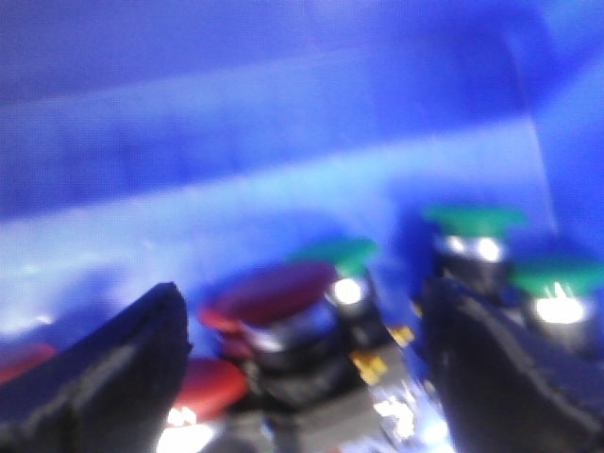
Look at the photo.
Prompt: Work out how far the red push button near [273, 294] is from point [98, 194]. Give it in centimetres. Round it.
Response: 8 cm

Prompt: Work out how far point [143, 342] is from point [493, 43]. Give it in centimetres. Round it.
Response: 19 cm

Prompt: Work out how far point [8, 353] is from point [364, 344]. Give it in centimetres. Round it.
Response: 14 cm

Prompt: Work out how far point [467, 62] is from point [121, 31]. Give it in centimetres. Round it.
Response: 15 cm

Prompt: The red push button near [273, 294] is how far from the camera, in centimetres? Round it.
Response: 17 cm

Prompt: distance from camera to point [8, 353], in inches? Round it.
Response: 7 in

